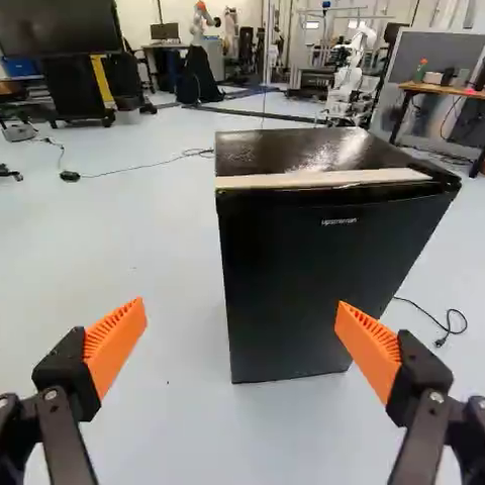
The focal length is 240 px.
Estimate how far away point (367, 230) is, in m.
0.488
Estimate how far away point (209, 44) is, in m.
5.261
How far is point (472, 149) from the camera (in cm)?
255.9
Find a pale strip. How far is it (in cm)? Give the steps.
Location: (323, 179)
Opposite edges: (215, 184), (421, 173)
Apparent size = √((421 − 215)² + (184 − 173)²) = 206 px
Physical size ≈ 42.2 cm
Distance from the camera = focal length × physical size ÷ apparent size = 240 × 42.2 ÷ 206 = 49.2 cm
